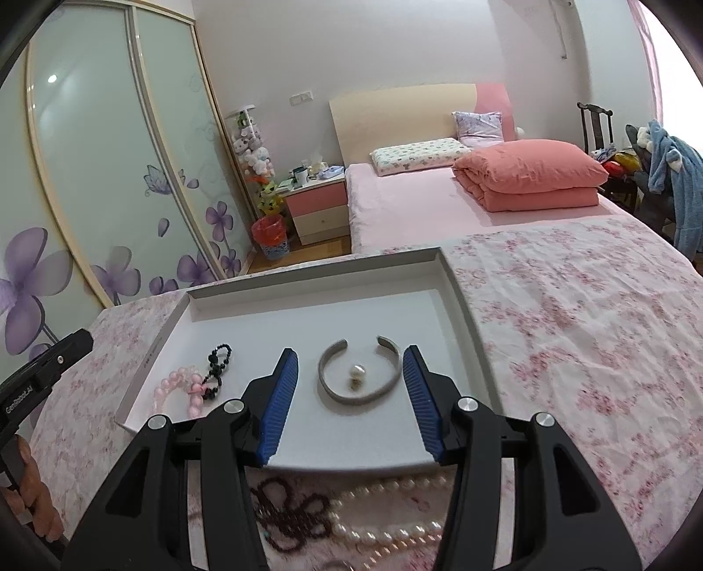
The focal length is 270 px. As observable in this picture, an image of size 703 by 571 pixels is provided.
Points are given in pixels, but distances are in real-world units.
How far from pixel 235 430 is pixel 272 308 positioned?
244 mm

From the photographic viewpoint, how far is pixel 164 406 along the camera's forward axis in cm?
21.0

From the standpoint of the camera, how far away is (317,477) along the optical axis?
0.455 feet

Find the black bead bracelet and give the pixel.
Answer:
(218,367)

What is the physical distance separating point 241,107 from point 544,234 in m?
2.268

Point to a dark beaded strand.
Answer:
(286, 514)

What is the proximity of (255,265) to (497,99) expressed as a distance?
7.919 feet

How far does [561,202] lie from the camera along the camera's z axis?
89.1 cm

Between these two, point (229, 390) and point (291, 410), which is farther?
point (229, 390)

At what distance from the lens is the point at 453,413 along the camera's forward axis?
2.85 inches

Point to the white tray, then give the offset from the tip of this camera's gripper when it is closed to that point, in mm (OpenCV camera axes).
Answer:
(395, 316), offset (41, -7, 124)

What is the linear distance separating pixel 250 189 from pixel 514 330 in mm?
2212

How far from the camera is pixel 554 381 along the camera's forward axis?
0.155 m

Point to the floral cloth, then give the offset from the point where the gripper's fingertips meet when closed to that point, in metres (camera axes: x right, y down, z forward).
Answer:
(571,308), offset (0.215, -0.014, 0.071)

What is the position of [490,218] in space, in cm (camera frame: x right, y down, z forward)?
(56.6, -27.1, 97.7)

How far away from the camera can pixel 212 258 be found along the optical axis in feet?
5.066

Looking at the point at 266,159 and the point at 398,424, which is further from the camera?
the point at 266,159

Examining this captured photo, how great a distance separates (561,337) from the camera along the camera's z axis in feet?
0.598

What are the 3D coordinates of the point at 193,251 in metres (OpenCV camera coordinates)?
(-0.931, -0.198, 1.396)

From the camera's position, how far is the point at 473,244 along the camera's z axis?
324 millimetres

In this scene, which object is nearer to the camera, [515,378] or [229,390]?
[515,378]
